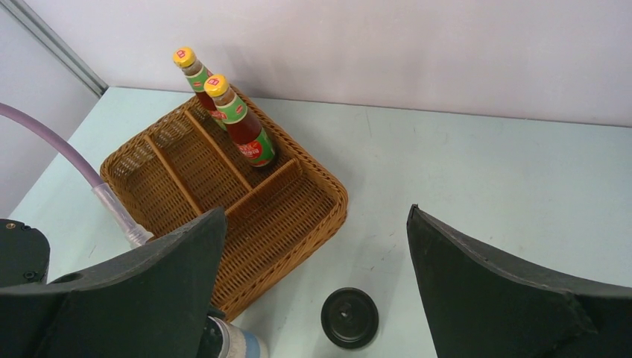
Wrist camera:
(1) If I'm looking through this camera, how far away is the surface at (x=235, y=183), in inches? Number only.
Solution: 22.8
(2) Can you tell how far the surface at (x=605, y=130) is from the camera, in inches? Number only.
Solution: 20.1
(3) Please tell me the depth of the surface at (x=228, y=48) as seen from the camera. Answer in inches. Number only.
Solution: 23.9
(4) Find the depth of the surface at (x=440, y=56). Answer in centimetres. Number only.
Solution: 49.7
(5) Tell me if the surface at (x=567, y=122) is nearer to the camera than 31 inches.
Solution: Yes
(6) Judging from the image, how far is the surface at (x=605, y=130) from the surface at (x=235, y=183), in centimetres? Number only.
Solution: 62.0
